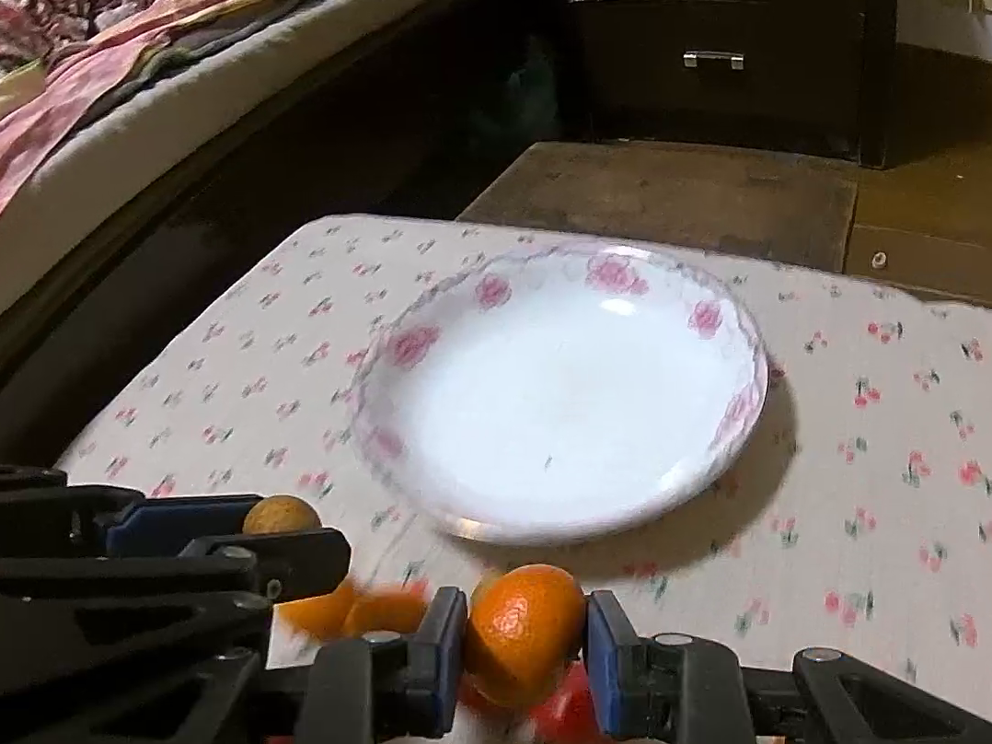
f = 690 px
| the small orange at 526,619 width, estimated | 2cm |
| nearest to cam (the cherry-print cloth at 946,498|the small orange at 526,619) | the small orange |
